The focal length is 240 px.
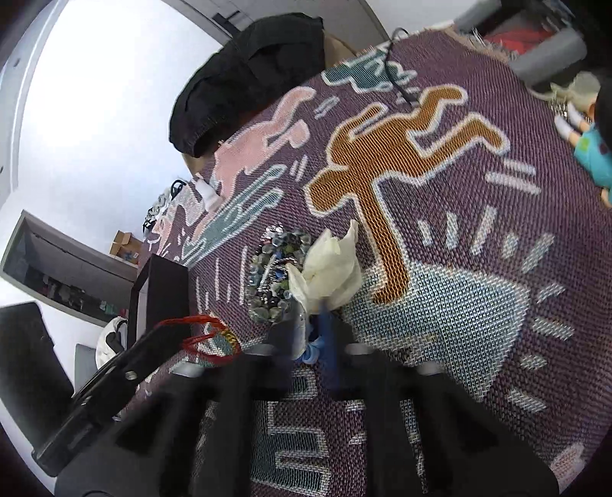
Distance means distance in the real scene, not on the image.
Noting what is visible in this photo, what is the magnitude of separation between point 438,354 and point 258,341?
0.137m

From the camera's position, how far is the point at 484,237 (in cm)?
10.9

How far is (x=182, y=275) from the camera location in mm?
296

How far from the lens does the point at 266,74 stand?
0.418 meters

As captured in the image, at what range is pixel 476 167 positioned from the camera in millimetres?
124

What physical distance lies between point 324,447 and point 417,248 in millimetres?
143

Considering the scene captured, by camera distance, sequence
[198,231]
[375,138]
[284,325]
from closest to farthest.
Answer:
[284,325]
[375,138]
[198,231]

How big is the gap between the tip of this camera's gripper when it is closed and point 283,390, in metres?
0.063

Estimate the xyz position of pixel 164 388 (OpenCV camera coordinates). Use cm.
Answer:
(-4.7, 4.8, 5.7)

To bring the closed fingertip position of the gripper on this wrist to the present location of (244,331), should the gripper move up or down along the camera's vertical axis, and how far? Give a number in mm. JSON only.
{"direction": "down", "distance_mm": 41}

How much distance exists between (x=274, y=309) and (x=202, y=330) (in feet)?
0.389

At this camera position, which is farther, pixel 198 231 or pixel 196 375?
pixel 198 231

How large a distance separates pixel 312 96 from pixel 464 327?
1.052 feet

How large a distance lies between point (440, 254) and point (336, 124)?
0.602ft

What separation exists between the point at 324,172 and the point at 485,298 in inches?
6.66

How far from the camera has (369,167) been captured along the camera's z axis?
0.183 meters

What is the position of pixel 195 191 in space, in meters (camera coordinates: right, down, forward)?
(-0.211, -0.101, 0.404)

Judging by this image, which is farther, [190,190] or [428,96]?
[190,190]

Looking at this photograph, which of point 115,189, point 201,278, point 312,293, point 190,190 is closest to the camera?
point 312,293

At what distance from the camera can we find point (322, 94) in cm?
27.2

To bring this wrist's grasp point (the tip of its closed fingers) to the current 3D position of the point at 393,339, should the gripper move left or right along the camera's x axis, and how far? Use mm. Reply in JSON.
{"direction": "right", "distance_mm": 49}

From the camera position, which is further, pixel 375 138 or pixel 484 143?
pixel 375 138

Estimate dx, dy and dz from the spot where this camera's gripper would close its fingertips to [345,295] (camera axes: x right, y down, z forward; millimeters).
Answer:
(23, -6, 10)

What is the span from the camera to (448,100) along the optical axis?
0.155 metres

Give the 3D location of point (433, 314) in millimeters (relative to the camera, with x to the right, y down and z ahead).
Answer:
(71, 38, 113)

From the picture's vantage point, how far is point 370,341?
12.8cm

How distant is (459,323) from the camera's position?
10.2 centimetres
